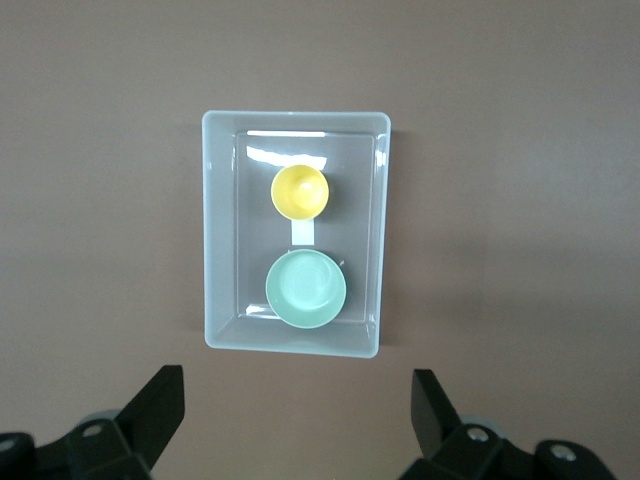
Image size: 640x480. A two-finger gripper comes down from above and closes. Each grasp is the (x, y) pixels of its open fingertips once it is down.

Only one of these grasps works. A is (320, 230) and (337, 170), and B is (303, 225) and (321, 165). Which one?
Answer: B

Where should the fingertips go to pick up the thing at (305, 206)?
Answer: [[303, 160], [305, 223]]

